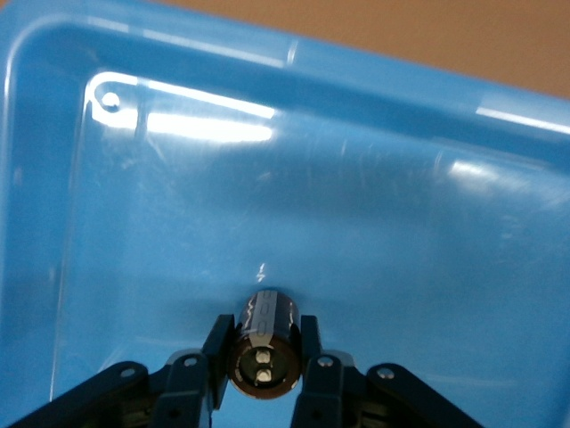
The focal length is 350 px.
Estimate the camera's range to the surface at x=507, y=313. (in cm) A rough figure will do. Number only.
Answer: 18
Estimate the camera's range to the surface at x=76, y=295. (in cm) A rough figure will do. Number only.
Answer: 18
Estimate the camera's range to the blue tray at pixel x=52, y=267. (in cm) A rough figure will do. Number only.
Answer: 17
